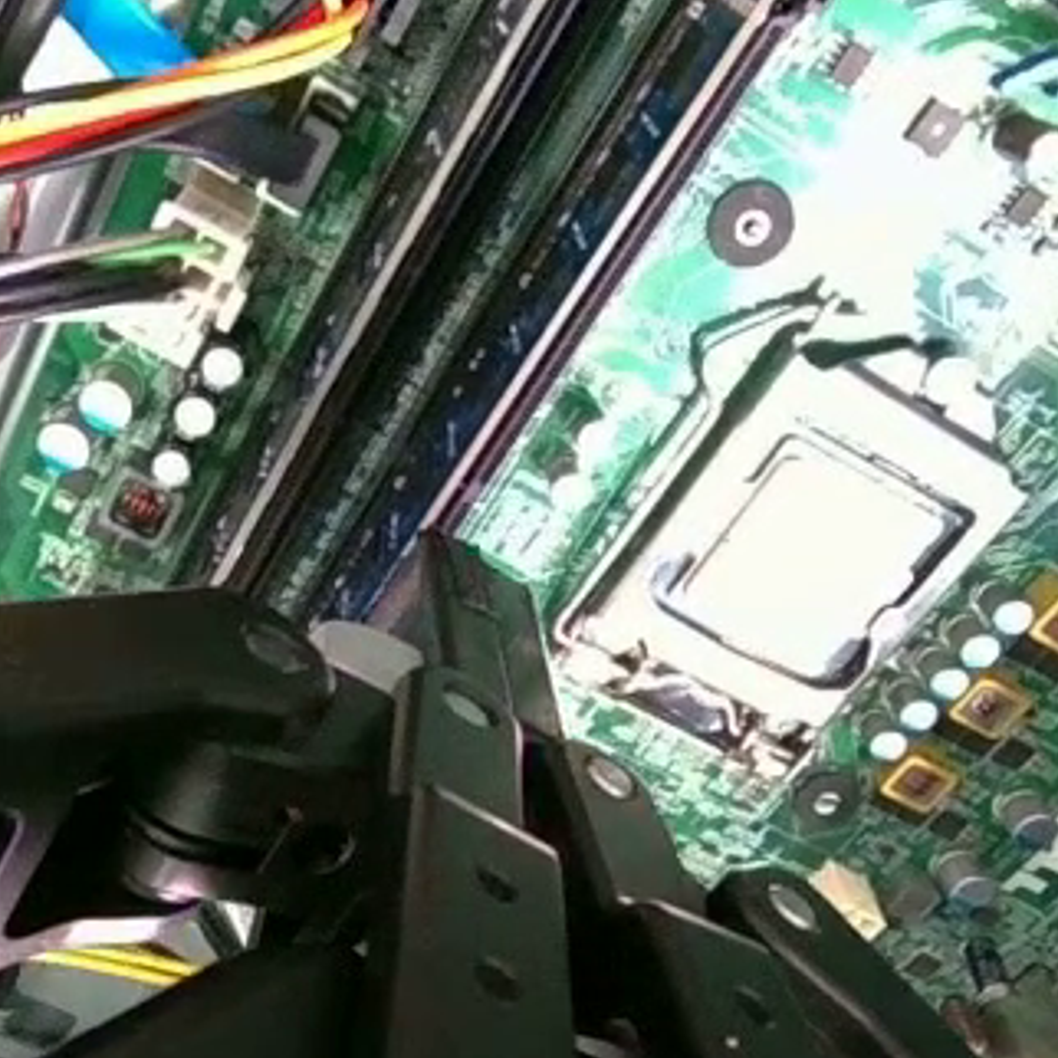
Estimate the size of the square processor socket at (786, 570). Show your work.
Physical size ≈ 5.7 cm
Edges: (713, 697), (893, 388)
Apparent size = √((893 - 713)² + (697 - 388)²) = 358 px
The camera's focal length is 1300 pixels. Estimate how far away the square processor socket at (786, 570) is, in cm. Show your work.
Distance from the camera = focal length × physical size / apparent size = 1300 × 5.7 / 358 = 20.7 cm
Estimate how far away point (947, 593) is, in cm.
21.3
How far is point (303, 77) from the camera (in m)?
0.15
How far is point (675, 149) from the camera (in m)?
0.17
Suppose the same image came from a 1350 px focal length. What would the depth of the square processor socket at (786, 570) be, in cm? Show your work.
Distance from the camera = focal length × physical size / apparent size = 1350 × 5.7 / 358 = 21.5 cm
